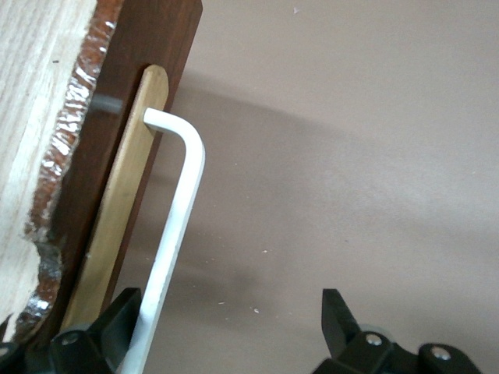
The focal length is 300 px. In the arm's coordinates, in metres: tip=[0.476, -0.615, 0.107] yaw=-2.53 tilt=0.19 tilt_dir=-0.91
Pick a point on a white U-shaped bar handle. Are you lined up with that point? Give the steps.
White U-shaped bar handle: at (161, 121)
Where the gripper would land: (242, 269)
Offset right in the image ≈ -0.025 m
Offset up in the image ≈ 0.088 m
Image right, in the arm's axes = (cos(yaw), sin(yaw)) = (cos(-2.53), sin(-2.53)) = (-0.819, -0.574)
Image up, in the arm's axes = (-sin(yaw), cos(yaw)) = (0.574, -0.819)
Move = offset right · image right + offset up · image up = -0.025 · (-0.819, -0.574) + 0.088 · (0.574, -0.819) = (0.071, -0.058) m
Target = tip + move = (0.476, -0.615) + (0.071, -0.058) = (0.547, -0.673) m
Distance to move = √(0.071² + (-0.058)²) = 0.092 m
Lined up (within 0.02 m)? 0.092 ≥ 0.02, so no
